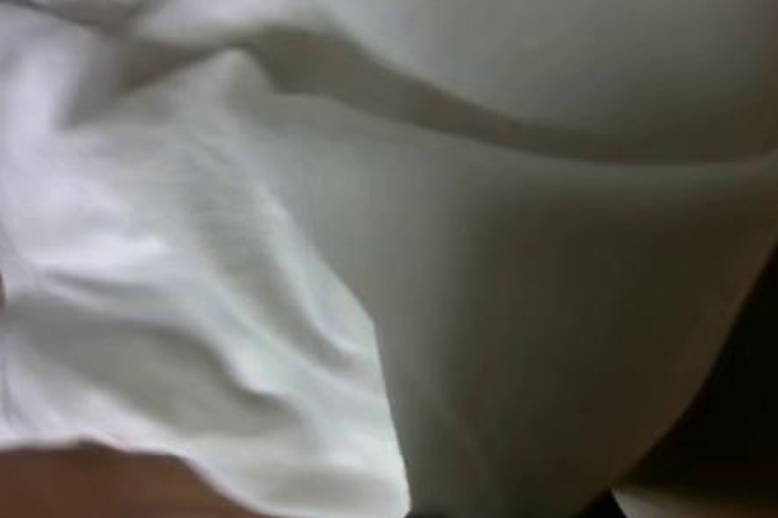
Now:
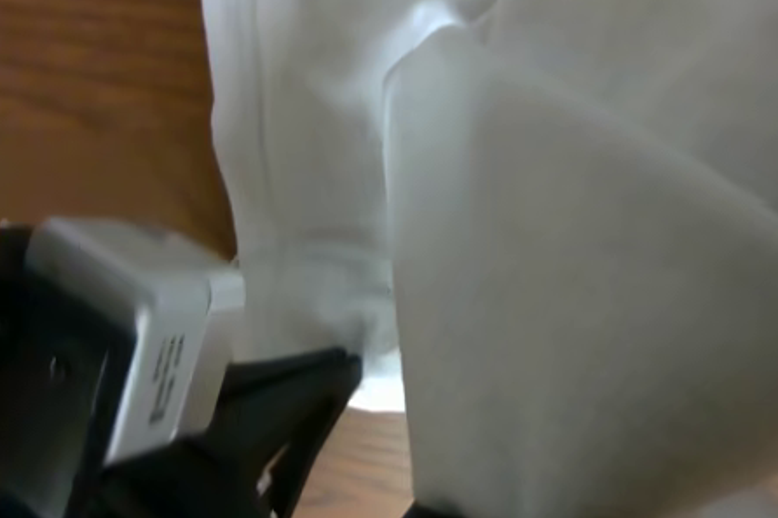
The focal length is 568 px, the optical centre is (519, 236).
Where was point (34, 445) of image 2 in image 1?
out of view
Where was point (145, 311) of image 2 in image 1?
out of view
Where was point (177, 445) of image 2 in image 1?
out of view
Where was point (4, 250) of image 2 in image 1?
moved
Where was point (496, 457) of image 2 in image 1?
on the gripper
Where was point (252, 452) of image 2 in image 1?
out of view
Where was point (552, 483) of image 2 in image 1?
on the gripper
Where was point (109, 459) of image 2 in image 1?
out of view
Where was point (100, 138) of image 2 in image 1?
out of view
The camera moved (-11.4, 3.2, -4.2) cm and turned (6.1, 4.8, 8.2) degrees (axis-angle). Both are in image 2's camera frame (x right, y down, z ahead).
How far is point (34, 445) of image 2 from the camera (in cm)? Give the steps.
Same point in image 1: out of view, so can't triangulate
Estimated depth ~ 11.6 cm
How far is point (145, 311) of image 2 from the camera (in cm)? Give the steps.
Same point in image 1: out of view, so can't triangulate
Estimated depth ~ 11.1 cm
